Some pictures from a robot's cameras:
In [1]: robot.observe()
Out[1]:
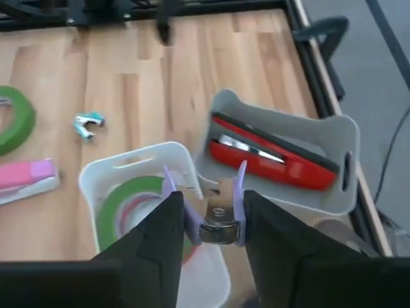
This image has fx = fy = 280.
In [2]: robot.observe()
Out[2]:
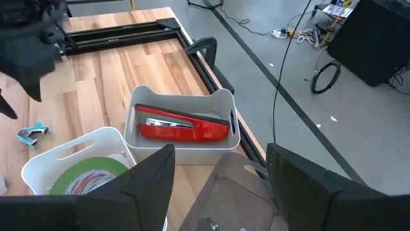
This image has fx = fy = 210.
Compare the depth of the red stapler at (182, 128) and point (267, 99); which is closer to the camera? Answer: red stapler at (182, 128)
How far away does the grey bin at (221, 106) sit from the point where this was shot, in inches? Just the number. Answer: 17.3
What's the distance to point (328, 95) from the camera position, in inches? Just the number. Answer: 71.6
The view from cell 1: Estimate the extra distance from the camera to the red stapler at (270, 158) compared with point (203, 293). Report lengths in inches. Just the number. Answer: 2.6
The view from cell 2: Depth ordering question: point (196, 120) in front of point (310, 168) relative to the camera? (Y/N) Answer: N
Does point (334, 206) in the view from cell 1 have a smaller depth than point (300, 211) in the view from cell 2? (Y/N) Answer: N
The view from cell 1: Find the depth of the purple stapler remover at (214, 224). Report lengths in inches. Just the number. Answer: 3.8
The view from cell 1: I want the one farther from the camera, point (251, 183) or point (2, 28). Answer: point (2, 28)
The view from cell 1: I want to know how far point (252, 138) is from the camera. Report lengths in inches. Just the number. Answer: 15.1
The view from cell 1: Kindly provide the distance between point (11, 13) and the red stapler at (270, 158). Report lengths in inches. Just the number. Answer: 20.9
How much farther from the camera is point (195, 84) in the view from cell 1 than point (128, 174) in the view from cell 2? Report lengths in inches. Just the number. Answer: 16.3
